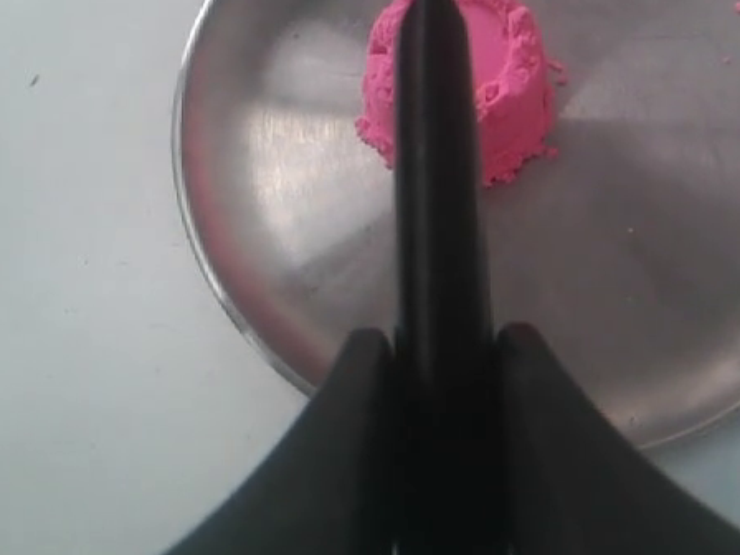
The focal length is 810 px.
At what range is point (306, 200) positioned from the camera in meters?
0.323

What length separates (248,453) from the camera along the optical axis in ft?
0.994

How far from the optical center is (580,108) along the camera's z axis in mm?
325

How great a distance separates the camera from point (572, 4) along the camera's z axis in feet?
1.113

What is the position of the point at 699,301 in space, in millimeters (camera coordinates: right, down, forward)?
(122, 9, 295)

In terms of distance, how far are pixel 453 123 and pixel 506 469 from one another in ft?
0.209

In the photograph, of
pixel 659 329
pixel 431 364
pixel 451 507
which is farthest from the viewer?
pixel 659 329

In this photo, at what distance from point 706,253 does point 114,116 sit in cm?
25.0

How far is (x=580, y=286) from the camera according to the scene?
0.990 feet

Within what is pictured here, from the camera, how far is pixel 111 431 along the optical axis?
1.021 feet

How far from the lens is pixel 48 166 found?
351 millimetres

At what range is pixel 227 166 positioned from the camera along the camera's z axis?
33.2 centimetres

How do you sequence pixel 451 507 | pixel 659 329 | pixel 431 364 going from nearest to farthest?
pixel 451 507 < pixel 431 364 < pixel 659 329

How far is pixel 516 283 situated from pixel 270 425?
0.104 meters

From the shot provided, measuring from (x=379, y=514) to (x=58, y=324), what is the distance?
0.912 ft

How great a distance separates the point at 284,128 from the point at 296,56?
1.33 inches

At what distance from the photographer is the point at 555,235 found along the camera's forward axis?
31.0 centimetres

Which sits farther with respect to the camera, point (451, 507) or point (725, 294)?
point (725, 294)

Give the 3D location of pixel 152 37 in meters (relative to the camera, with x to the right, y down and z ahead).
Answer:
(-0.097, -0.108, 0.368)

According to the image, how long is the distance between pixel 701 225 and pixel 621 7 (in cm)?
10.3

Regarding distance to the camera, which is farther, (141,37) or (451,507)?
(141,37)

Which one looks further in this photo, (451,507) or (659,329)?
(659,329)

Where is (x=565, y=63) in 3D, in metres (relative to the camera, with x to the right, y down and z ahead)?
(0.082, -0.090, 0.331)
